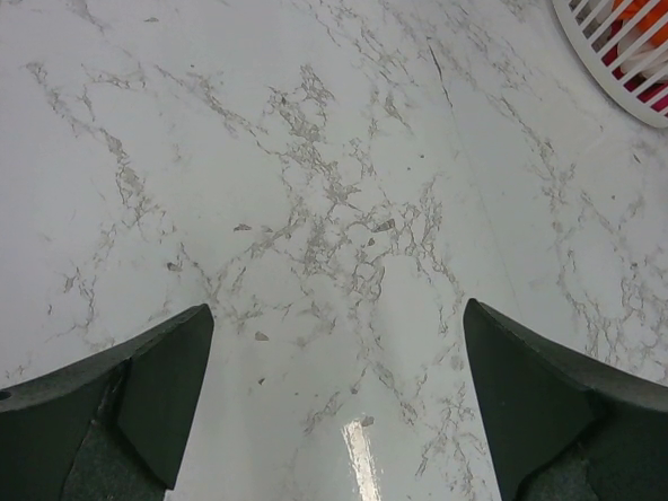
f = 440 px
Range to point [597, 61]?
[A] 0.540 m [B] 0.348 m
A
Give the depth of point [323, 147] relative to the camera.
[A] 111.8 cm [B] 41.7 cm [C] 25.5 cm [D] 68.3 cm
B
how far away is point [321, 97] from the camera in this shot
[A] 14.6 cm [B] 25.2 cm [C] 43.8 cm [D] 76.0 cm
C
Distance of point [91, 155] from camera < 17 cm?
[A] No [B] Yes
A
